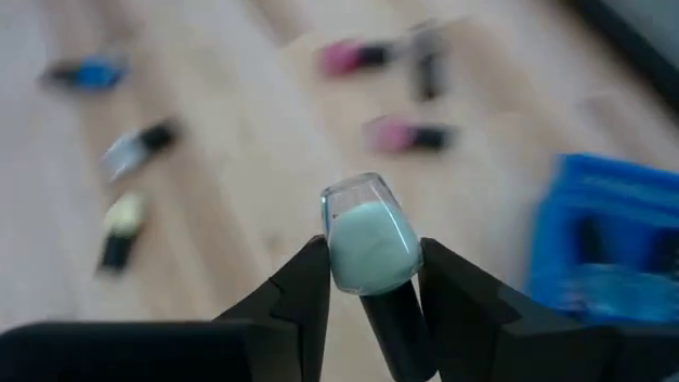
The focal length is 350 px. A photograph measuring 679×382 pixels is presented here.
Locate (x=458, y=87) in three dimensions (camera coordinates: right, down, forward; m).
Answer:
(0.098, -0.085, 0.287)

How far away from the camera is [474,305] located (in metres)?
0.07

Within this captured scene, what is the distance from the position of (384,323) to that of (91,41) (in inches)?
15.31

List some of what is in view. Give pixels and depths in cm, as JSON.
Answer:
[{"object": "pale mint nail polish bottle", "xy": [368, 247], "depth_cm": 9.2}, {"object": "blue bin", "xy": [612, 245], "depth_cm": 22.9}]

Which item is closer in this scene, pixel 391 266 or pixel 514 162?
pixel 391 266

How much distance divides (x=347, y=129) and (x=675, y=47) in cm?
27.4

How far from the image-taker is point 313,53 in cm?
30.7

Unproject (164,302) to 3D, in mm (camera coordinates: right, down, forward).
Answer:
(-126, 80, 250)

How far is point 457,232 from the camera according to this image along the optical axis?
25.0 cm

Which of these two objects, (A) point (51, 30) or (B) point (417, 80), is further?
(A) point (51, 30)

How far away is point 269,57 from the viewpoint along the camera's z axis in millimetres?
310

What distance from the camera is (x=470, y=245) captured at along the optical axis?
247mm

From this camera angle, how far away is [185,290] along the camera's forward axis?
25.1cm

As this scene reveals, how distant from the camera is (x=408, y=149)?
271mm

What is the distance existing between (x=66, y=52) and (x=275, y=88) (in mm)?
212

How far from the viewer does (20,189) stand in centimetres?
28.7

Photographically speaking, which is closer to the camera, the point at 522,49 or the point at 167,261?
the point at 167,261

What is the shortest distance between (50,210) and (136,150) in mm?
85
